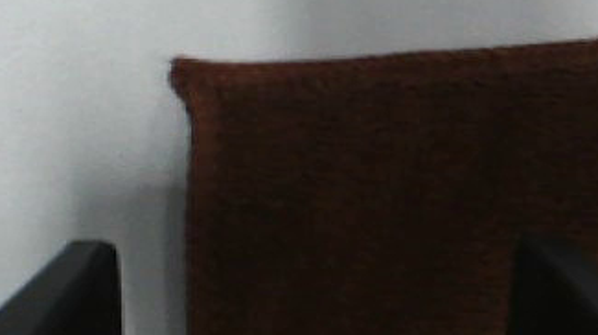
Verify: TCP axis passes within 3 cm of the towel located at <556, 181>.
1: Yes 2: No
-> 2
How far past the fingertips, in the pointing direction, is the towel located at <556, 181>?
1: 3.6 cm 2: 1.7 cm 3: 0.8 cm
-> 1
